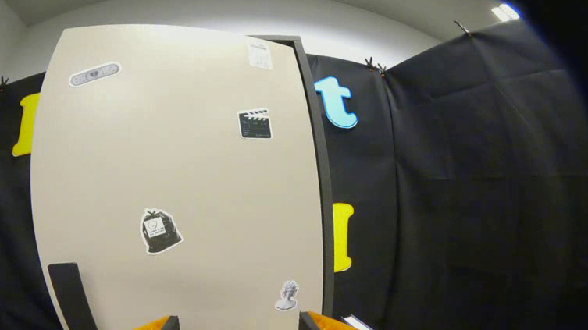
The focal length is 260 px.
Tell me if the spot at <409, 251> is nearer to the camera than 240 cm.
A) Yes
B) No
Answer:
A
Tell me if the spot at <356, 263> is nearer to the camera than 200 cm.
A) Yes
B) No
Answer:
A
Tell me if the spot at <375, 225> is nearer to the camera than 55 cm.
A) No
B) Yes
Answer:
A
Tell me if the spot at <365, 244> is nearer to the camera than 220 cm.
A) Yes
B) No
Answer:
A
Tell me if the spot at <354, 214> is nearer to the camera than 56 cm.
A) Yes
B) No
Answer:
B
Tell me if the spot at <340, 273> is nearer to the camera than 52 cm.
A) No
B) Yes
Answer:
A
